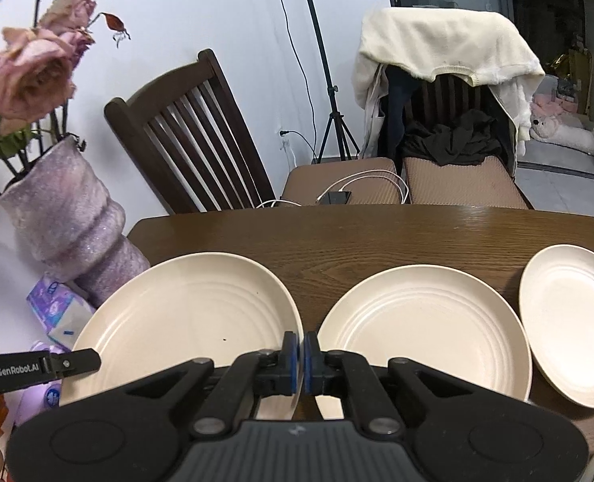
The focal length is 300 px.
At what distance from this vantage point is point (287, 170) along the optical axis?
140.7cm

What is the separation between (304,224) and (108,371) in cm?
30.5

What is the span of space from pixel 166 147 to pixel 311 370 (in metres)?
0.630

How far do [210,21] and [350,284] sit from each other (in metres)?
0.929

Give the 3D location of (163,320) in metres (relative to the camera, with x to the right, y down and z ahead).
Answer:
(-0.094, 0.054, 0.189)

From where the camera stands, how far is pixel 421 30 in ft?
2.299

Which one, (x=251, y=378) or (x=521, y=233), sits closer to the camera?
(x=251, y=378)

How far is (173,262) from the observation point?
0.203 meters

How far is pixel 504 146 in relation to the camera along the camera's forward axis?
2.841 ft

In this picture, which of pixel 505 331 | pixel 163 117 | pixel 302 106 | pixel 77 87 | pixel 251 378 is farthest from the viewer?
pixel 302 106

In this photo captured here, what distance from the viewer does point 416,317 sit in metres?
0.263

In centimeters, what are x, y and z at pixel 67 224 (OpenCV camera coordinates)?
(-25.6, -2.6, 26.0)

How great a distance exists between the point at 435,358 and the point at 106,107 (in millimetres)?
632

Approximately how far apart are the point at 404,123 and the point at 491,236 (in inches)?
29.56

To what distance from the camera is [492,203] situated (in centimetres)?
71.4

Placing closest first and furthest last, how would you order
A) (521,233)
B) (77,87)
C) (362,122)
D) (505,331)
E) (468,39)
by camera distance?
(505,331) → (521,233) → (77,87) → (468,39) → (362,122)

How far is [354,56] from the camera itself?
1.182 m

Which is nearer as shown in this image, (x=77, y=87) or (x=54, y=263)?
(x=54, y=263)

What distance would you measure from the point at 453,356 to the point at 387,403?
21.3 cm

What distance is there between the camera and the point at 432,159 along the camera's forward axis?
2.904 feet

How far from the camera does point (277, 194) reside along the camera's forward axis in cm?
128.8

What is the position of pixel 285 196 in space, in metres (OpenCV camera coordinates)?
(-0.035, -0.143, 0.947)

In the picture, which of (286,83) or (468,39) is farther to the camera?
(286,83)
